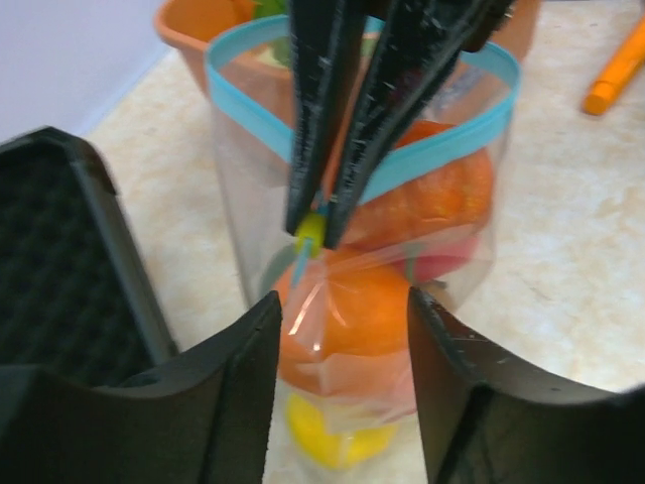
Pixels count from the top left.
<question>What's nearer the camera in this picture, the surface at (562, 109) or the surface at (308, 205)?</question>
<answer>surface at (308, 205)</answer>
<question>Camera-wise, the surface at (309, 216) or the surface at (564, 106), which is closer?</question>
<answer>surface at (309, 216)</answer>
<question>Let me know the depth of the surface at (51, 319). Use cm.</question>
<answer>31</answer>
<question>I'd like the distance from the camera to the surface at (208, 363). Use cm.</question>
<answer>8</answer>
<question>Estimate the distance that separates the surface at (602, 229) and the surface at (562, 109). Use cm.</question>
<answer>17</answer>
<question>Compute the depth of the surface at (602, 229) in camera coordinates. Use cm.</question>
<answer>36</answer>
